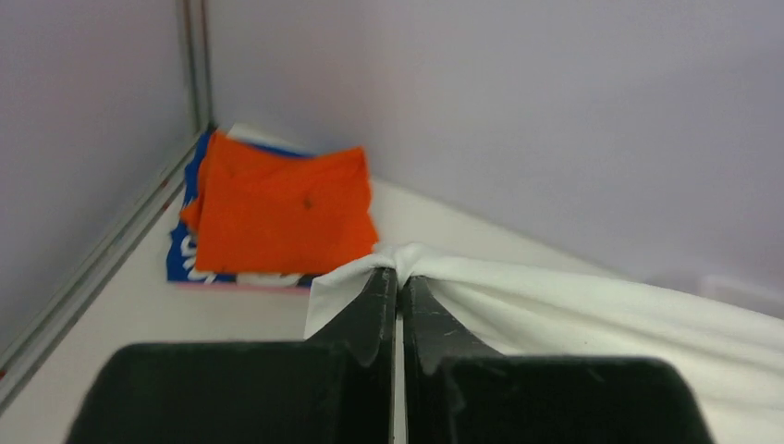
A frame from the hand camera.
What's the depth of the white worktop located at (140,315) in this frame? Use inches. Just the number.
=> 18.7
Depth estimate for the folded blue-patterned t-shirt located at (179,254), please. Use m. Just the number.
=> 0.487
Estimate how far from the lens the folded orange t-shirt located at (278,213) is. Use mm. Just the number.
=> 535
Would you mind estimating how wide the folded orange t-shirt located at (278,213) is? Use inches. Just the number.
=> 9.0
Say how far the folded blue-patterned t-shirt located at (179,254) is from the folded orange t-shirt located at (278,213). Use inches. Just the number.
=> 5.1
